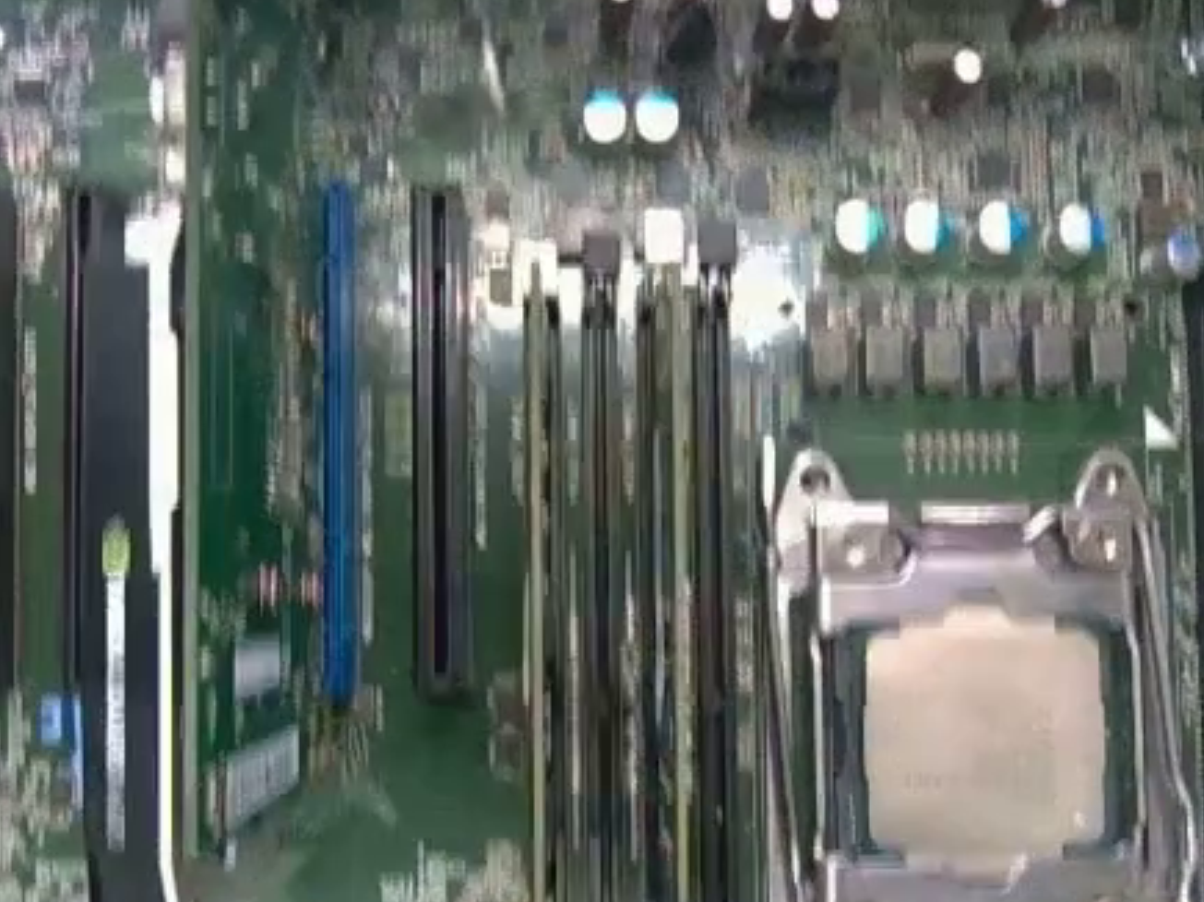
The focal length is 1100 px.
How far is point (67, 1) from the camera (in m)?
0.201
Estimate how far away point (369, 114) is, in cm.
20.2
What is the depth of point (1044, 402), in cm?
20.5
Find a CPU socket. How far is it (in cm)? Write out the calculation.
Location: (975, 673)
Edge pixels: (781, 731), (1174, 731)
Apparent span = 1174 - 781 = 393 px
Real span ≈ 7.2 cm
Distance = focal length * real span / apparent span = 1100 * 7.2 / 393 = 20.2 cm
